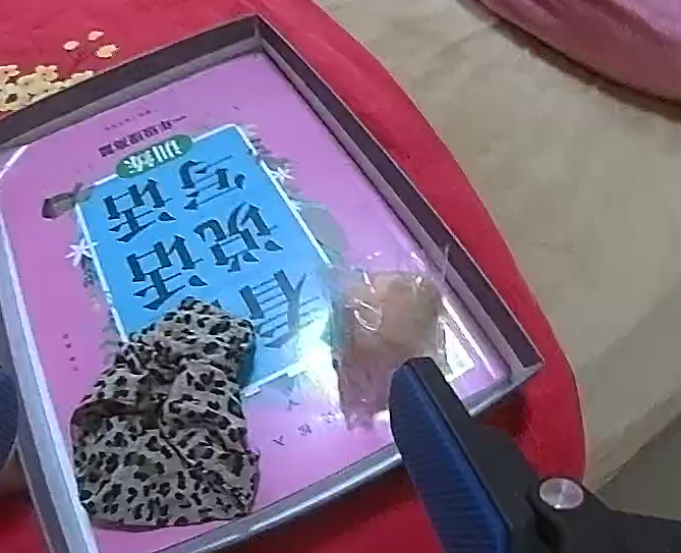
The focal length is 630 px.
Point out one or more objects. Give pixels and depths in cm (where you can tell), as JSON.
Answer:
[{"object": "tray", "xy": [496, 313], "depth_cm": 29.0}, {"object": "scrunchie", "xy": [169, 424], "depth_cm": 26.6}, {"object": "clear bag", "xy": [383, 332]}]

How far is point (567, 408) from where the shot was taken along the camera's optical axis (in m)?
0.29

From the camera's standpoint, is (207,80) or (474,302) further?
(207,80)

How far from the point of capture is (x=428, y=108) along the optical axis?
0.40 meters

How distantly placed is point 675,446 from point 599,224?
0.56 m

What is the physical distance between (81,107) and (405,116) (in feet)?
0.71

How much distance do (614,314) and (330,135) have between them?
0.20m

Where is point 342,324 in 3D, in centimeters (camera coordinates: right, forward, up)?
(0.1, 27.3, -2.1)

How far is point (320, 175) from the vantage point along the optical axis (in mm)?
362

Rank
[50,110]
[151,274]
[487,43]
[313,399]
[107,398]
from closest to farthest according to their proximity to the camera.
[107,398], [313,399], [151,274], [50,110], [487,43]

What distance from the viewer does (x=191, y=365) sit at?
0.899 feet

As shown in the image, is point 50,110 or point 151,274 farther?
point 50,110

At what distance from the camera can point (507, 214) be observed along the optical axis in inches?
13.92

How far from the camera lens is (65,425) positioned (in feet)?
0.93

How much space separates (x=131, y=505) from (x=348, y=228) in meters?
0.18

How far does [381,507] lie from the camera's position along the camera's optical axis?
26.7 cm

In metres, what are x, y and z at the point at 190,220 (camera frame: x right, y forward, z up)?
(-0.085, 0.347, 0.031)

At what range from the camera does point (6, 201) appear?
1.167 feet
